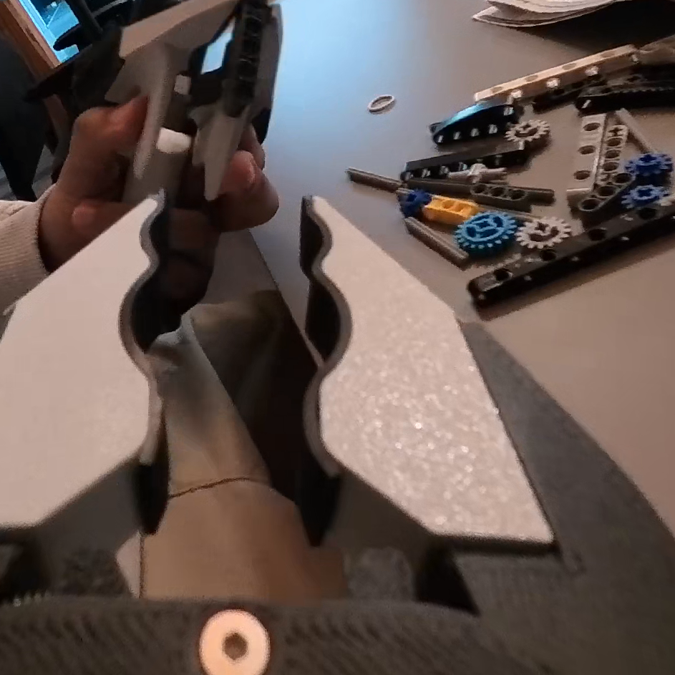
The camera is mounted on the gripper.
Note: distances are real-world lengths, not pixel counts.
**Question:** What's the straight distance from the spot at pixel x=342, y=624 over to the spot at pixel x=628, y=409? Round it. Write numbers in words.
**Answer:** Fourteen centimetres.

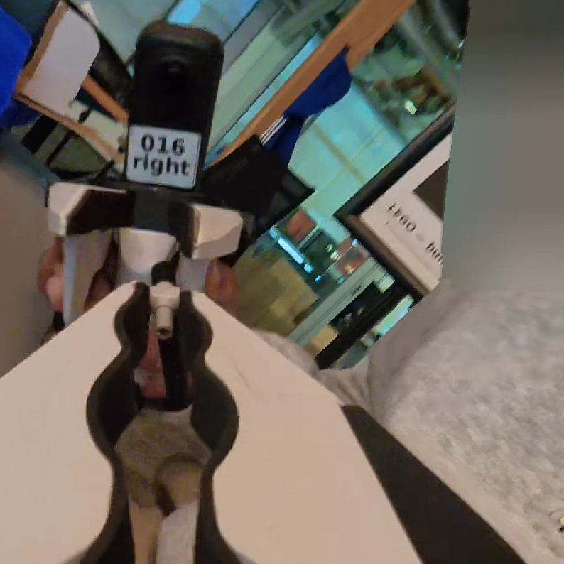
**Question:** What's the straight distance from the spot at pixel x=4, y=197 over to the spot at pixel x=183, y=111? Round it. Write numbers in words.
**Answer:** Twenty-one centimetres.

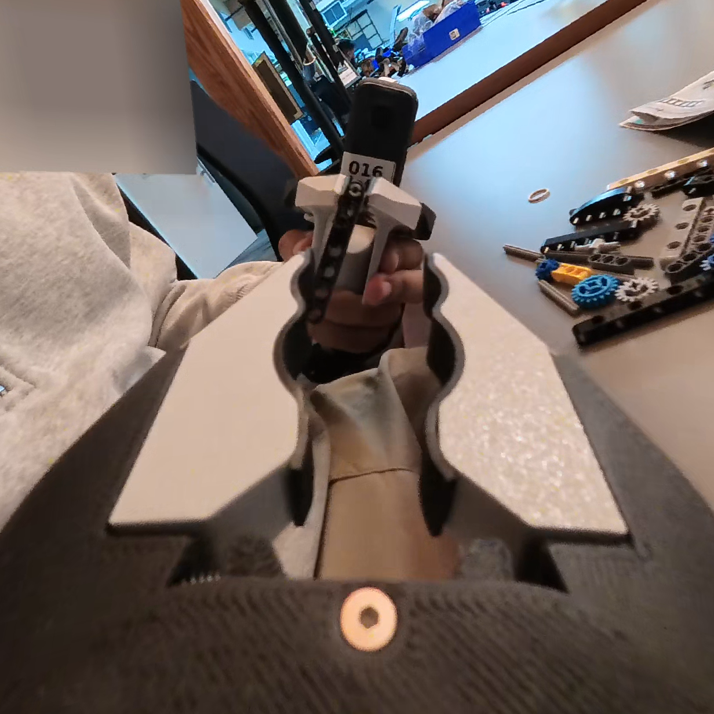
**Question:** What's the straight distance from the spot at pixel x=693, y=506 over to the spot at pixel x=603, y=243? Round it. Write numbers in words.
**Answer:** Twenty-one centimetres.

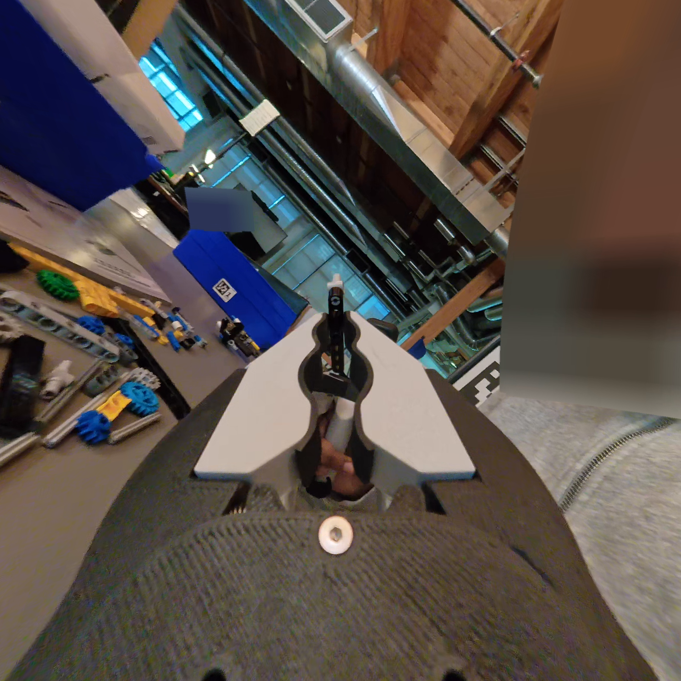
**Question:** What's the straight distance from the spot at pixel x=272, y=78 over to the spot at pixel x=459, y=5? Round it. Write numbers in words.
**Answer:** Three hundred eighty-eight centimetres.

